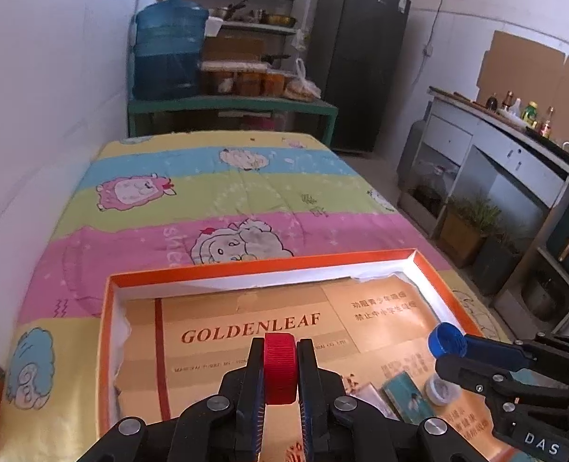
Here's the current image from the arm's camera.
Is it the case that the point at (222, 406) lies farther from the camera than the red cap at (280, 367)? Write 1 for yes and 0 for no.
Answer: 0
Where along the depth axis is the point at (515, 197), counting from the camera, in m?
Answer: It's roughly 1.158 meters from the lens.
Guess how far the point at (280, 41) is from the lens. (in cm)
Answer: About 197.0 centimeters.
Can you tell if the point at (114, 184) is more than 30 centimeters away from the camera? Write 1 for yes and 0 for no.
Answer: 1
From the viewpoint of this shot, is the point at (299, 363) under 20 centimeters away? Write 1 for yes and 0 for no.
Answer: 1
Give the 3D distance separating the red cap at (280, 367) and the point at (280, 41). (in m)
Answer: I'd say 2.457 meters.
